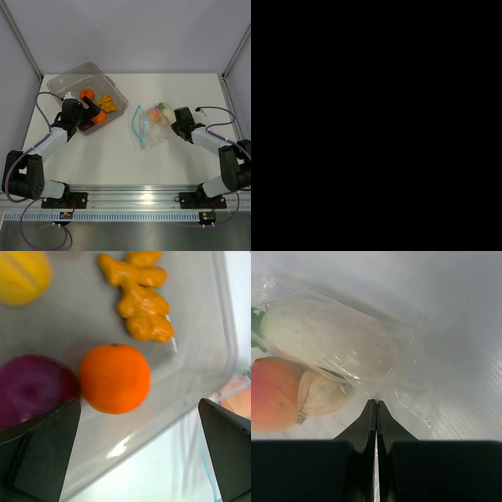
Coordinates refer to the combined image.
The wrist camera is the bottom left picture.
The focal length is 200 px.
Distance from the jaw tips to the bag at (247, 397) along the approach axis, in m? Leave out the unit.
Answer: 0.126
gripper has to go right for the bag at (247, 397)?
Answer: Yes
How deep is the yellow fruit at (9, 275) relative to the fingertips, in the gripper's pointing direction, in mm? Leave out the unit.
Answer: 72
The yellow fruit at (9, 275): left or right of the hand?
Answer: left
